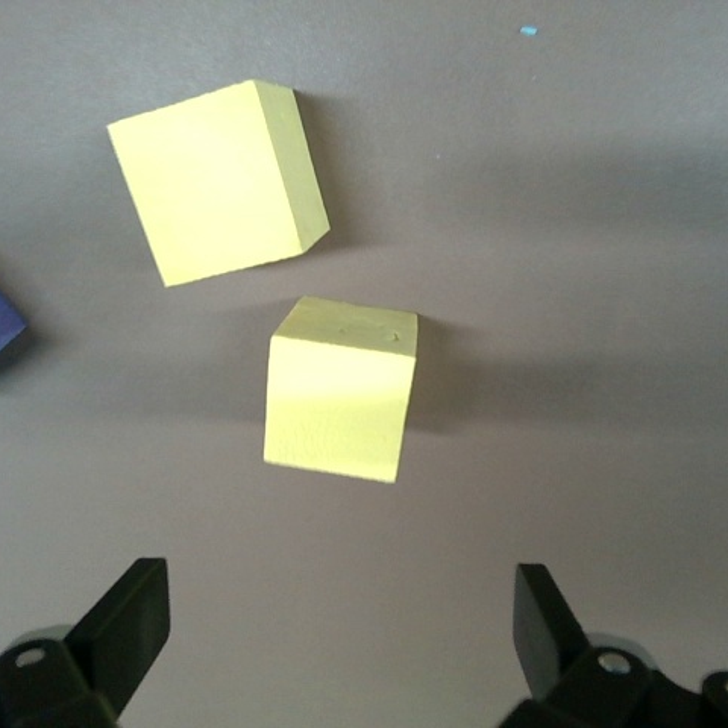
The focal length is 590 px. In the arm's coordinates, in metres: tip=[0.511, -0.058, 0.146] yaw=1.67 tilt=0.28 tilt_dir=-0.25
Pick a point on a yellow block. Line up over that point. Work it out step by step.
Yellow block: pixel (217, 170)
Spot straight below the gripper: (375, 441)
Error right in the picture ≈ -0.057 m
Error up in the picture ≈ 0.110 m
Picture right, in the arm's axes = (cos(yaw), sin(yaw)) = (cos(1.67), sin(1.67)) = (-0.099, 0.995)
Picture up, in the arm's axes = (-sin(yaw), cos(yaw)) = (-0.995, -0.099)
Move = error right · picture right + error up · picture up = -0.057 · (-0.099, 0.995) + 0.110 · (-0.995, -0.099) = (-0.104, -0.068) m
Target = tip + move = (0.511, -0.058) + (-0.104, -0.068) = (0.407, -0.126) m
Length of the move = √((-0.104)² + (-0.068)²) = 0.124 m
Lined up to begin with (within 0.02 m)? 0.124 ≥ 0.02, so no
